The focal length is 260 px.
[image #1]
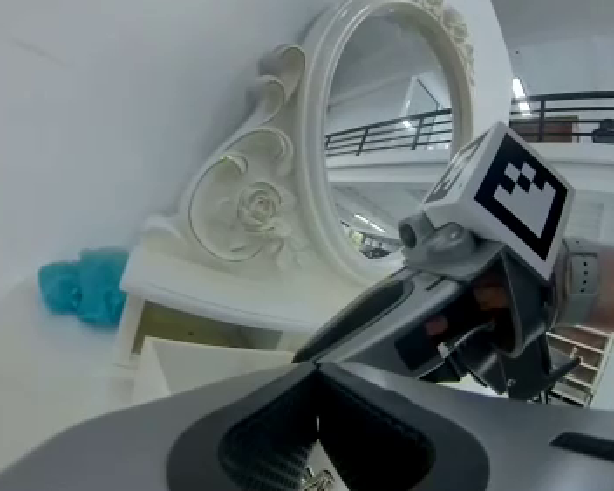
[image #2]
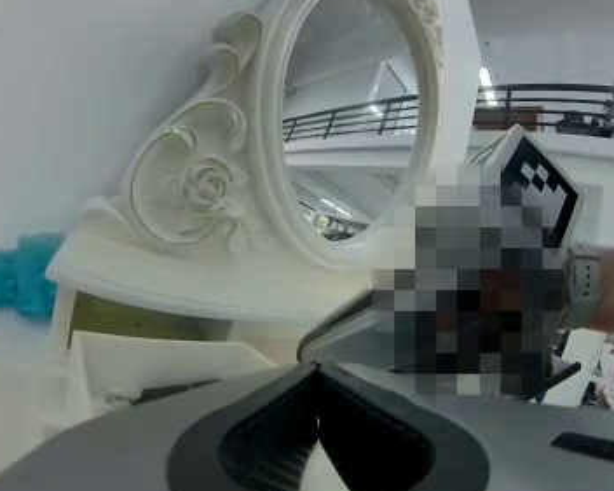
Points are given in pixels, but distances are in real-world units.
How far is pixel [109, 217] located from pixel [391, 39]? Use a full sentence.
The straight-line distance between pixel [109, 217] and pixel [391, 39] is 67.1 centimeters.
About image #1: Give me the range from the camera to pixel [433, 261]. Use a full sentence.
By my estimate, pixel [433, 261] is 15.0 centimeters from the camera.
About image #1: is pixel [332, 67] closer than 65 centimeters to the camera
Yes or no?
Yes.
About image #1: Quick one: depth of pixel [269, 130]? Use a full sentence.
Pixel [269, 130] lies at roughly 32.4 centimeters from the camera.
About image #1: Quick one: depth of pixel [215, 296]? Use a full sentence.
The photo places pixel [215, 296] at a depth of 22.6 centimeters.
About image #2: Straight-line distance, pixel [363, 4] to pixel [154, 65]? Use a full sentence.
As the crow flies, pixel [363, 4] to pixel [154, 65] is 44.1 centimeters.
